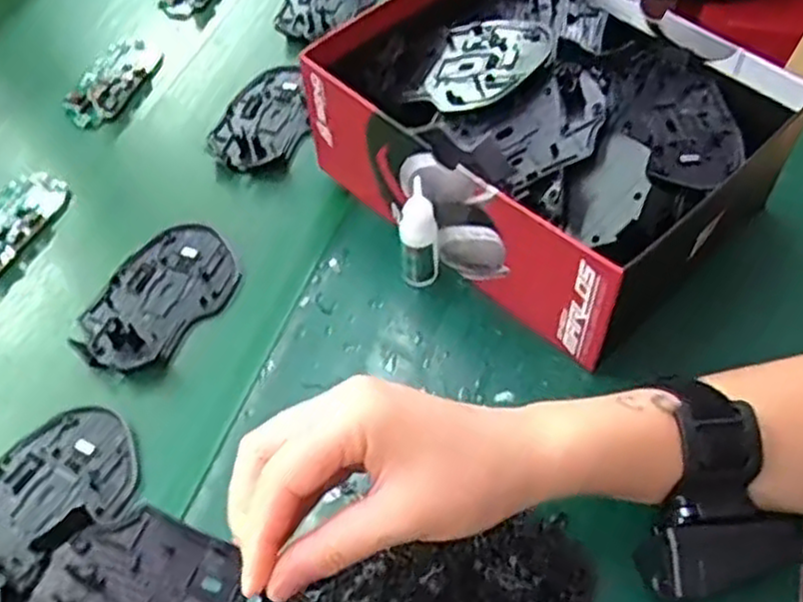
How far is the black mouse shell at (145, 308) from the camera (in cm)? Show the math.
Edge pixels: (90, 366), (222, 238)
Real size ≈ 11.3 cm
Size in pixels = sqrt((222 - 90)^2 + (366 - 238)^2) = 184 px
Focal length ≈ 760 px
Distance = focal length * real size / size in pixels = 760 * 11.3 / 184 = 46.7 cm
